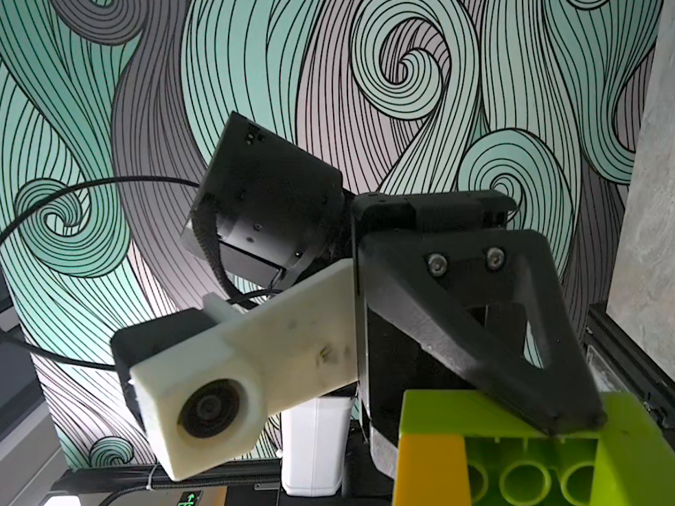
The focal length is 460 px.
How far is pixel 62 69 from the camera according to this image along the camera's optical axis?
28.85 inches

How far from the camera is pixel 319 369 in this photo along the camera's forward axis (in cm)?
20.1

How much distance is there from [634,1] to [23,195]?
0.921 meters

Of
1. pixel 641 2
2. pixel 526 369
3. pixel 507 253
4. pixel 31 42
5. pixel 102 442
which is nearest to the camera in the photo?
pixel 526 369

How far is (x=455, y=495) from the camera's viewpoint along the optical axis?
0.081 meters

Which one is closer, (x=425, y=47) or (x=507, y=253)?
(x=507, y=253)

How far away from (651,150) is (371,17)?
41.3 centimetres

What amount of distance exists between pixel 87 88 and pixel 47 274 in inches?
11.47

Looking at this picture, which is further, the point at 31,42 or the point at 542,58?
the point at 31,42

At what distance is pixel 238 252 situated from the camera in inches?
10.23

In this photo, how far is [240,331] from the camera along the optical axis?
0.177 metres

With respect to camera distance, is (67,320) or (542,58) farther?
(67,320)

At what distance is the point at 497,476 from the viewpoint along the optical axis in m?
0.103

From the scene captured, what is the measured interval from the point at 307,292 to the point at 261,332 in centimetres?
2.3

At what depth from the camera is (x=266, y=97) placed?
70.4 centimetres

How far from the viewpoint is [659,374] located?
535mm

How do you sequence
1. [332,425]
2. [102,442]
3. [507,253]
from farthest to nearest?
[102,442]
[332,425]
[507,253]

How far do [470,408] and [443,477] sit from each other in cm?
2.9

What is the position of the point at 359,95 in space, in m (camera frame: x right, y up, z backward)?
(0.039, 0.205, -0.684)

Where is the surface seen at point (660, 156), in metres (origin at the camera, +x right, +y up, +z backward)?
(0.423, 0.119, -0.551)

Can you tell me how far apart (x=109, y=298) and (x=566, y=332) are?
2.744ft

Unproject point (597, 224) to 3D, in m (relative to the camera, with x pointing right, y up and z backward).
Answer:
(0.423, 0.045, -0.697)

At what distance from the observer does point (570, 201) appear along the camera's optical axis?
2.268 feet
